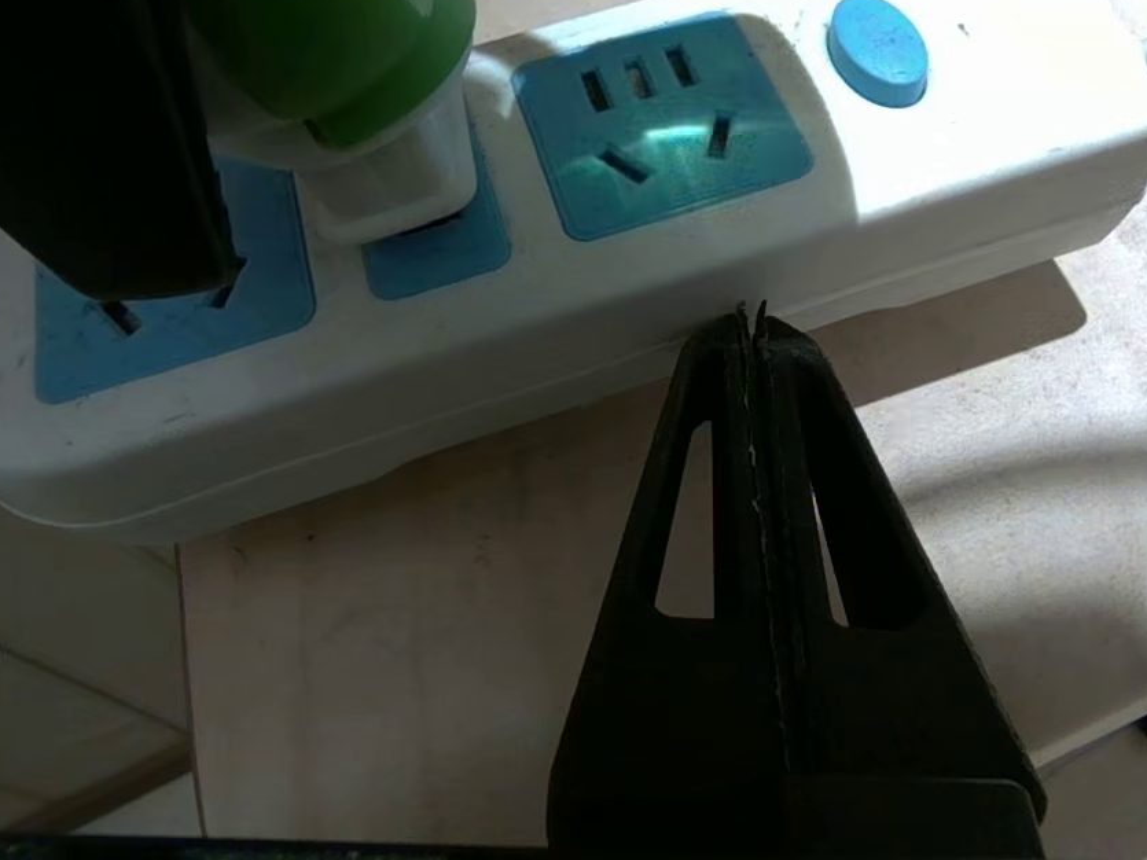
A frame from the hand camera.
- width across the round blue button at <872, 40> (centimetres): 2.1
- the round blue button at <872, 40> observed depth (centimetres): 14.7
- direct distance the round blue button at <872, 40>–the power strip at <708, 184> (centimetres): 3.9
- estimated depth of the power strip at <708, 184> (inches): 5.5
